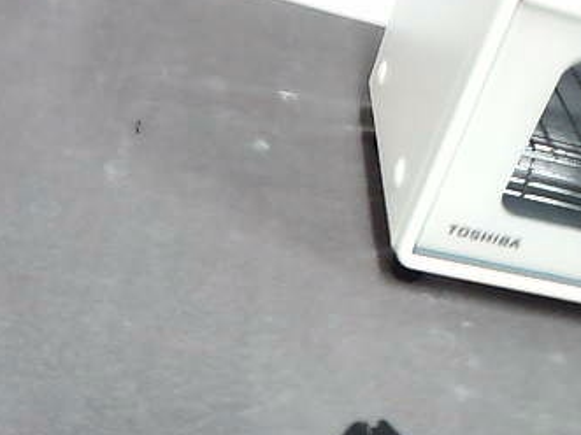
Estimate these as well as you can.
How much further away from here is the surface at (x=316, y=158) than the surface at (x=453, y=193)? About 5.3 in further away.
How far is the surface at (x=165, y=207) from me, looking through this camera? 17.6 in from the camera.
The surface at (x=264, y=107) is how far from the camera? About 22.1 in.
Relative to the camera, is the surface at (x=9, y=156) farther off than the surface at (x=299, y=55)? nope
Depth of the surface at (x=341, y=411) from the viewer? Somewhere near 14.1 in.
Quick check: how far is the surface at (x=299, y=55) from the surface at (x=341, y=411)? Looks like 14.1 in.
